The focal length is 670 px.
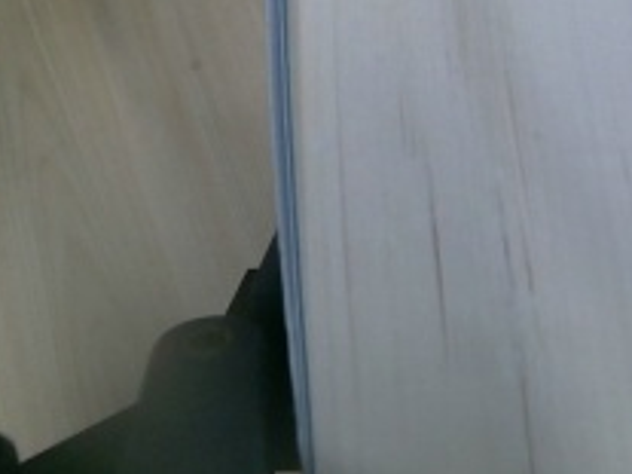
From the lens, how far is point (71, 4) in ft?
1.119

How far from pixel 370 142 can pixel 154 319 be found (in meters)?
0.245

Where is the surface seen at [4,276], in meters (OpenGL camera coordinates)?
(-0.135, -0.017, -0.315)

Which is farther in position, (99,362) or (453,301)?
(99,362)

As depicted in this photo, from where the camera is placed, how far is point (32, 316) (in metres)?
0.310

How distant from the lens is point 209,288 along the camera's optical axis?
0.303 metres

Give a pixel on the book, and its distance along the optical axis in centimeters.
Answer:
[496, 133], 7.2 centimeters

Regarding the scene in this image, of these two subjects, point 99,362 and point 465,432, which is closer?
point 465,432

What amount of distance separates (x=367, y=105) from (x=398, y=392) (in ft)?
0.103

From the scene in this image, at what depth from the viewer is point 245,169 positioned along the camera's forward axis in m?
0.312

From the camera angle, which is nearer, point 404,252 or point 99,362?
point 404,252

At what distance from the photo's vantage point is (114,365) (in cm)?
30.1

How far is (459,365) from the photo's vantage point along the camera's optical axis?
67mm

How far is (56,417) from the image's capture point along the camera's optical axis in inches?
11.81

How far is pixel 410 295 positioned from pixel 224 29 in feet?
0.940

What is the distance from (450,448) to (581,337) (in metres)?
0.017

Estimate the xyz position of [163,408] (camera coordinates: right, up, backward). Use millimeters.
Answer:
(-14, -16, -67)

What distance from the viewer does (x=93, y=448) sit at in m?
0.070
